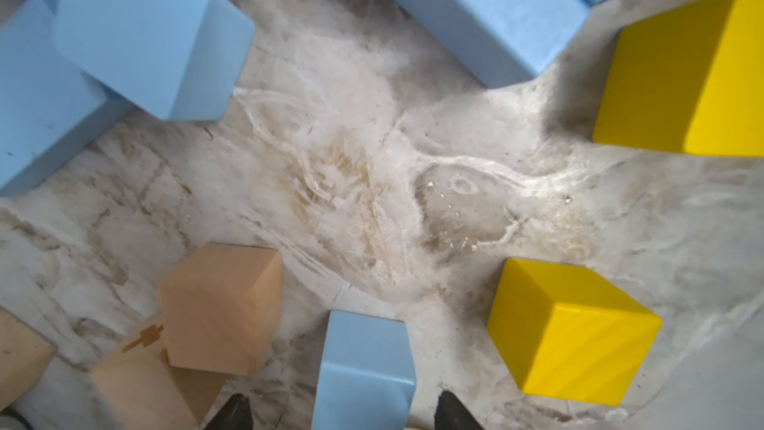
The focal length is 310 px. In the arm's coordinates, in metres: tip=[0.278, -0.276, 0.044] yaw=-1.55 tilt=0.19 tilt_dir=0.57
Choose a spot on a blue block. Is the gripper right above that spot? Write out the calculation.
Blue block: pixel (365, 391)
Going straight down, the gripper lands at: (344, 405)
Gap right in the image ≈ 0.006 m
Gap up in the image ≈ 0.006 m
Image right, in the arm's axes = (cos(yaw), sin(yaw)) = (cos(-1.55), sin(-1.55)) = (0.021, -1.000)
Image up, in the arm's axes = (-sin(yaw), cos(yaw)) = (1.000, 0.021)
Move = gap right × image right + gap up × image up = 0.006 × (0.021, -1.000) + 0.006 × (1.000, 0.021) = (0.006, -0.006) m
Target = tip + move = (0.278, -0.276) + (0.006, -0.006) = (0.284, -0.282) m
Distance to move = √(0.006² + (-0.006)²) = 0.008 m
Lined up (within 0.02 m)? 0.008 < 0.02, so yes
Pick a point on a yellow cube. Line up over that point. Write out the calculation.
Yellow cube: pixel (573, 333)
Going straight down, the gripper lands at: (344, 405)
Gap right in the image ≈ 0.063 m
Gap up in the image ≈ 0.026 m
Image right, in the arm's axes = (cos(yaw), sin(yaw)) = (cos(-1.55), sin(-1.55)) = (0.021, -1.000)
Image up, in the arm's axes = (-sin(yaw), cos(yaw)) = (1.000, 0.021)
Move = gap right × image right + gap up × image up = 0.063 × (0.021, -1.000) + 0.026 × (1.000, 0.021) = (0.027, -0.062) m
Target = tip + move = (0.278, -0.276) + (0.027, -0.062) = (0.305, -0.338) m
Distance to move = √(0.027² + (-0.062)²) = 0.068 m
Lined up to begin with (within 0.02 m)? 0.068 ≥ 0.02, so no
